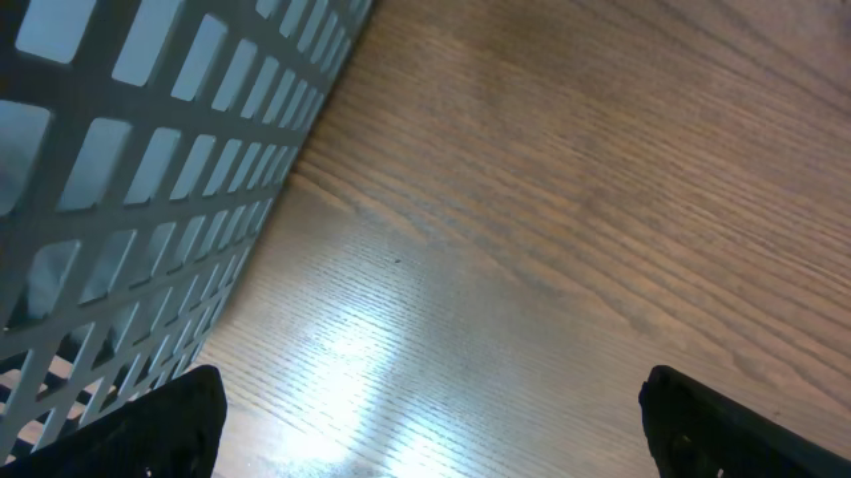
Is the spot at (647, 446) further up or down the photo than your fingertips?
down
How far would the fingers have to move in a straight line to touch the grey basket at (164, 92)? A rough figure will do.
114 mm
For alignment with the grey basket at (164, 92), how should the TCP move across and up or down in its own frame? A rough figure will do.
77 mm to the left, 56 mm up
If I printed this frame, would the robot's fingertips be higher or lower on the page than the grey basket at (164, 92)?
lower
